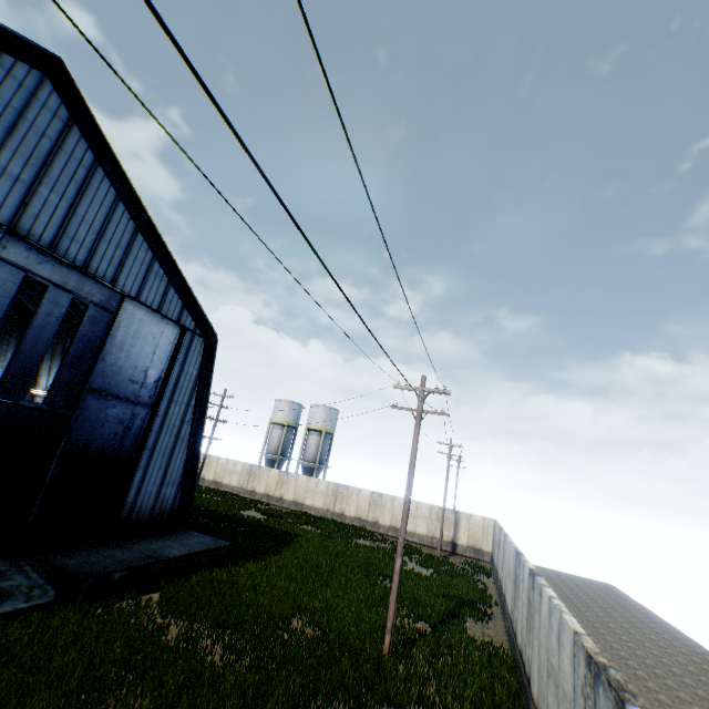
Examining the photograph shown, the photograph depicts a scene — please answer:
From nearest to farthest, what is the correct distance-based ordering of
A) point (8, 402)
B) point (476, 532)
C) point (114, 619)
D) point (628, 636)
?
point (114, 619) → point (8, 402) → point (628, 636) → point (476, 532)

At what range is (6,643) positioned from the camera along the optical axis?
8.72 meters

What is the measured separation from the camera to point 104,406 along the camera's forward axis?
614 inches

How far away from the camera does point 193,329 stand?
65.5 ft

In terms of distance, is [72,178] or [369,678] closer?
[369,678]

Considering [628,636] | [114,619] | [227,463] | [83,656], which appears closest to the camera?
[83,656]

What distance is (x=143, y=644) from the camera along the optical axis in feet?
32.7

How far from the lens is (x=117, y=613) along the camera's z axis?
10867mm

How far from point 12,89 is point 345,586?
2373cm

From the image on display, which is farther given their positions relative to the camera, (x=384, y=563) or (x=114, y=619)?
(x=384, y=563)

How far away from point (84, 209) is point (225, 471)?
34912 millimetres

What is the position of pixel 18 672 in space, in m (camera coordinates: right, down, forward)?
(-7.51, 7.11, 7.92)

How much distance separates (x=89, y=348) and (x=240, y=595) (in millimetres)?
11771

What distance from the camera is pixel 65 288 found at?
13617 millimetres

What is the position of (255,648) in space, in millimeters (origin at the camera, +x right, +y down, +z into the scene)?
(-2998, 8893, 10719)

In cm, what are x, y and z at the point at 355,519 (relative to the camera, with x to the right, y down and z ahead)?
(6, 1682, 3625)

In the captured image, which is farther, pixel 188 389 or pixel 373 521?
pixel 373 521

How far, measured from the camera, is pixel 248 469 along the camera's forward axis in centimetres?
4175

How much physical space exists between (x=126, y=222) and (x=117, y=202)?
837 mm

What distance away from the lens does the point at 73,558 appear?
13.2 m

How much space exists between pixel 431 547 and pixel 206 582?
24.8 metres

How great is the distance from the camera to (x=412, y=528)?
113 ft

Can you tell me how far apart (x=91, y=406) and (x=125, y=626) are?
350 inches
